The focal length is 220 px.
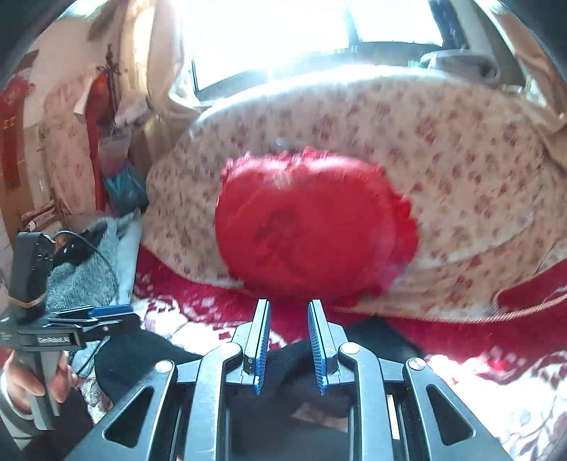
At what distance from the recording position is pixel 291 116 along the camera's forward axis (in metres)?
0.50

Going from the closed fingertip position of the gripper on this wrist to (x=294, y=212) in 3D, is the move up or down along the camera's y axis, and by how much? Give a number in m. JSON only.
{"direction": "up", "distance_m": 0.103}

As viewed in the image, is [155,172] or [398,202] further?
[155,172]

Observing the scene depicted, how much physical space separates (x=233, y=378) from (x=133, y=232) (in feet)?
2.36

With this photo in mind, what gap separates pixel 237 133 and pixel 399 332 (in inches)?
25.10

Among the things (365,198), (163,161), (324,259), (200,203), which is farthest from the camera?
(163,161)

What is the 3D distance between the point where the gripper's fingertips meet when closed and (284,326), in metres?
0.23

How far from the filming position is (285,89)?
496mm

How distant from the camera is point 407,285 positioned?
39.6cm

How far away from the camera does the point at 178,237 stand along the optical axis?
0.67 metres

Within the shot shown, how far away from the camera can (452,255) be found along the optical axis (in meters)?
0.35

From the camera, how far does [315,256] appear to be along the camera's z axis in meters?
0.38

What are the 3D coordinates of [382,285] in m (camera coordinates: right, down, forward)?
(0.191, 0.068, 0.395)

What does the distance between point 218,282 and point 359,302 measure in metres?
0.37

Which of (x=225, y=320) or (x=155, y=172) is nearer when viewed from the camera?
(x=225, y=320)

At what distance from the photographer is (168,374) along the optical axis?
6.0 cm

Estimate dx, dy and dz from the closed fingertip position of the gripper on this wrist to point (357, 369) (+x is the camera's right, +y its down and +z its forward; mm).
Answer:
(24, 5, -63)

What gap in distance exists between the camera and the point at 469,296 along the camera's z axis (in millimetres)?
339

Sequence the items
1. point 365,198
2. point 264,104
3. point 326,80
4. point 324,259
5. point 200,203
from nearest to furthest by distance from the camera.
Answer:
point 365,198 < point 324,259 < point 326,80 < point 264,104 < point 200,203

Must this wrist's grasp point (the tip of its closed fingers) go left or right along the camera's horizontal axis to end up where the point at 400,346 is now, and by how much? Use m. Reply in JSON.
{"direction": "right", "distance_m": 0.156}

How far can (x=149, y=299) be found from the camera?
0.47m

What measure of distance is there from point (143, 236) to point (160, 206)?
0.18 metres

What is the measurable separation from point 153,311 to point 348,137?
0.60 meters

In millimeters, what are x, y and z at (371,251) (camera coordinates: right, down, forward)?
(148, 1, 354)

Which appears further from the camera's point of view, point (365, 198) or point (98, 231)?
point (98, 231)

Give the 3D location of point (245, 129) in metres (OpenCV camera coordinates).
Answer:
(-0.116, -0.355, 0.562)

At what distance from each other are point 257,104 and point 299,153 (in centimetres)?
22.2
